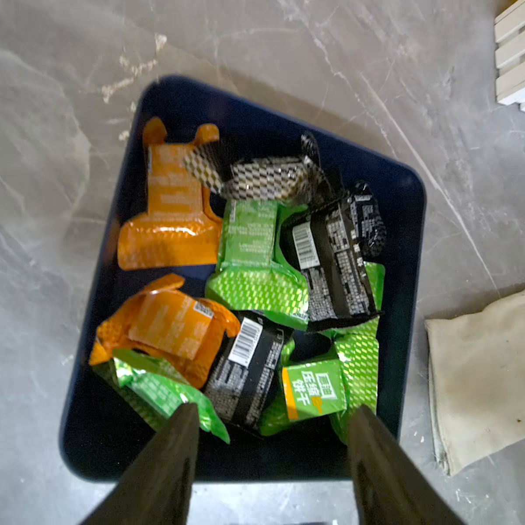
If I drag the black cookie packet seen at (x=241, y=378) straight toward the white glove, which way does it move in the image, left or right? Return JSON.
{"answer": "right"}

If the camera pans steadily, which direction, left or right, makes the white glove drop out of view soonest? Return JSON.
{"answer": "left"}

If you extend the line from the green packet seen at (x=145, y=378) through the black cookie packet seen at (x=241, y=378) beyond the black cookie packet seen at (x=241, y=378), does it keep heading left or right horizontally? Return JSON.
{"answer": "right"}

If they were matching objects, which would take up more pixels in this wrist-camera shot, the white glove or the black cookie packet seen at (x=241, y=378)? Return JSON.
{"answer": "the black cookie packet"}

